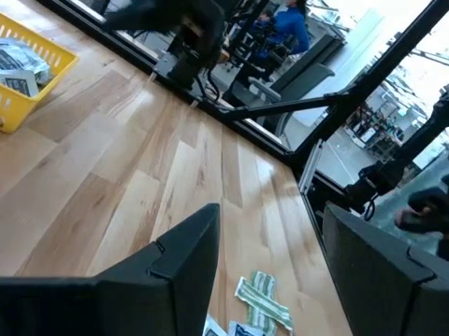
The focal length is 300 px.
| required lateral move for the green-striped packet at x=278, y=312 | right |
| forward gap from the fingertips along the approach axis to the yellow basket at x=4, y=107 | 19.3 cm |
| lateral and vertical TCP move to the yellow basket at x=4, y=107 | left: 24.2 cm, then up: 1.4 cm |
| remaining stroke from the jaw tips to the green-striped packet at x=278, y=312 | 18.4 cm |
| the green-striped packet at x=278, y=312 height off gripper centerline, wrist view | down: 22.6 cm |
